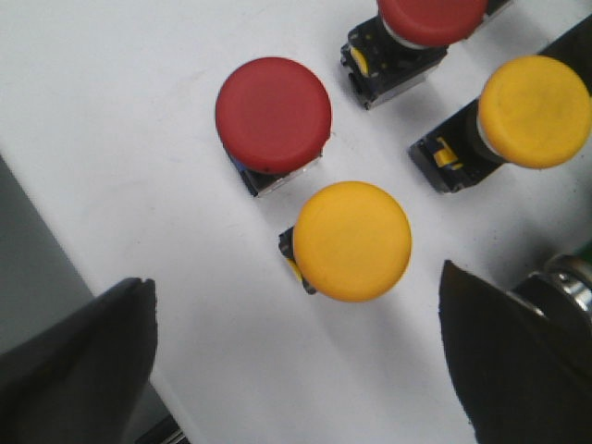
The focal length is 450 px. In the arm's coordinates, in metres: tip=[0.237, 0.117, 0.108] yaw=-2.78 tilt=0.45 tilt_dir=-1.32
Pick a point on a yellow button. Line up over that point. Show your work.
Yellow button: at (352, 231)
Spot straight below the gripper: (277, 291)
Gap right in the image ≈ 0.019 m
Gap up in the image ≈ 0.027 m
Image right, in the arm's axes = (cos(yaw), sin(yaw)) = (cos(-2.78), sin(-2.78)) = (-0.935, -0.354)
Image up, in the arm's axes = (-sin(yaw), cos(yaw)) = (0.354, -0.935)
Move = gap right × image right + gap up × image up = 0.019 × (-0.935, -0.354) + 0.027 × (0.354, -0.935) = (-0.008, -0.032) m
New position = tip + move = (0.237, 0.117) + (-0.008, -0.032) = (0.229, 0.085) m
Distance to move = √((-0.008)² + (-0.032)²) = 0.033 m
Lined up to begin with (within 0.02 m)? 0.033 ≥ 0.02, so no
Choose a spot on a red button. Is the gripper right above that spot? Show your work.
Red button: at (272, 105)
Spot straight below the gripper: (277, 291)
Gap right in the image ≈ -0.007 m
Gap up in the image ≈ 0.068 m
Image right, in the arm's axes = (cos(yaw), sin(yaw)) = (cos(-2.78), sin(-2.78)) = (-0.935, -0.354)
Image up, in the arm's axes = (-sin(yaw), cos(yaw)) = (0.354, -0.935)
Move = gap right × image right + gap up × image up = -0.007 × (-0.935, -0.354) + 0.068 × (0.354, -0.935) = (0.031, -0.061) m
New position = tip + move = (0.237, 0.117) + (0.031, -0.061) = (0.268, 0.056) m
Distance to move = √(0.031² + (-0.061)²) = 0.068 m
Lined up (within 0.02 m)? 0.068 ≥ 0.02, so no
